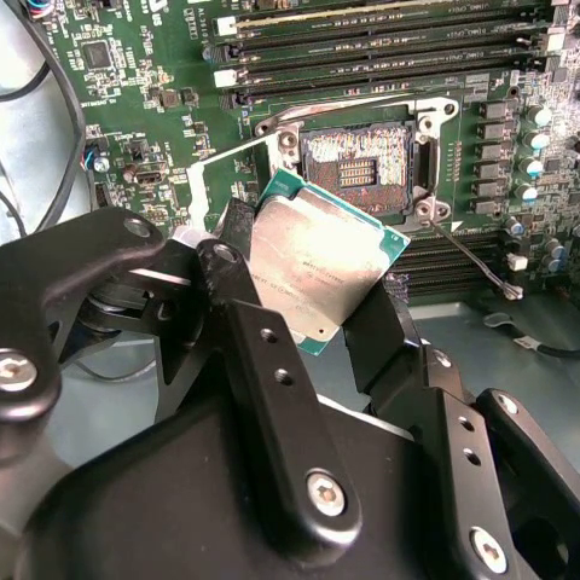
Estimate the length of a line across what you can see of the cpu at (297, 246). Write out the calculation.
Physical span ≈ 4.3 cm
Endpoints: (257, 213), (362, 299)
Span in the image = √((362 − 257)² + (299 − 213)²) = 136 px
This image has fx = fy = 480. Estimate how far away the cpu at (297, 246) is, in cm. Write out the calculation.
Distance = focal length × physical span ÷ span in the image = 480 × 4.3 ÷ 136 = 15.2 cm
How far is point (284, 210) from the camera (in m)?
0.14
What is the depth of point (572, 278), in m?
0.29
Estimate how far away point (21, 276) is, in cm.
7.9
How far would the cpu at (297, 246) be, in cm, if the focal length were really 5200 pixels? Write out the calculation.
Distance = focal length × physical span ÷ span in the image = 5200 × 4.3 ÷ 136 = 164.4 cm
